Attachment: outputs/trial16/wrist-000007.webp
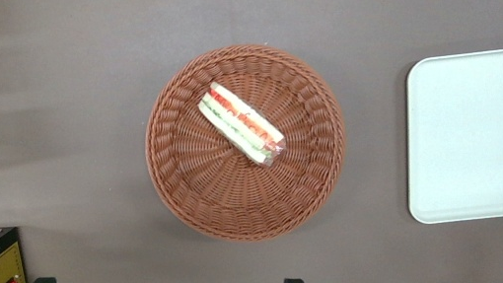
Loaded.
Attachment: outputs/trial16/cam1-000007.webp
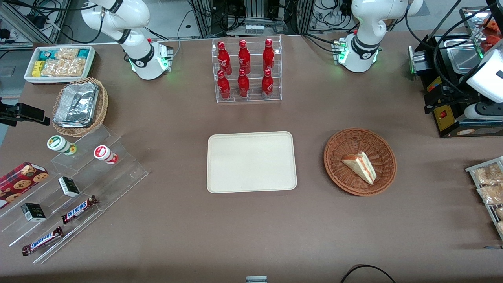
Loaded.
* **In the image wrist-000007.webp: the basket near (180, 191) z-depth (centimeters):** 60.5
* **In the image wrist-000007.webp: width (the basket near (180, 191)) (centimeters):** 29.0
